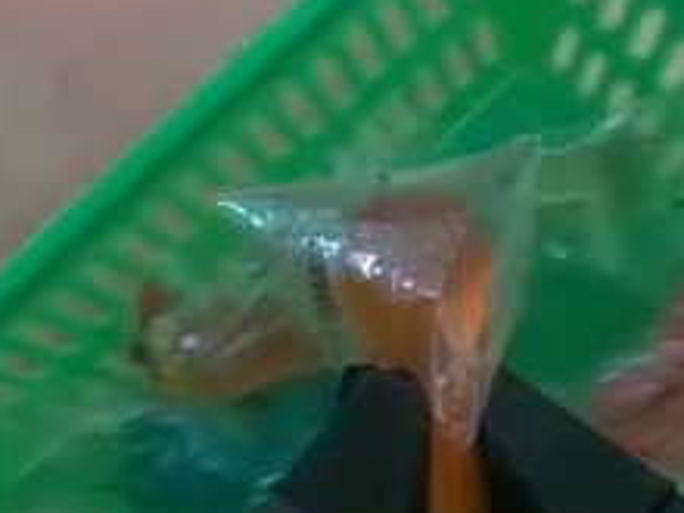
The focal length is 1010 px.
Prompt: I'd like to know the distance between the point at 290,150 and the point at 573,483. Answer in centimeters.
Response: 10.2 cm.

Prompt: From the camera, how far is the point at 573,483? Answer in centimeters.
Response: 7.6 cm.

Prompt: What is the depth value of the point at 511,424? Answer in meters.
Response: 0.089 m.

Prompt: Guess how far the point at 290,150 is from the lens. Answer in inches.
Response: 6.6 in.

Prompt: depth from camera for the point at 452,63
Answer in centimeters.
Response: 17.6 cm.

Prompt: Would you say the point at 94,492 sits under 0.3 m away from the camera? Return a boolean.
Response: True

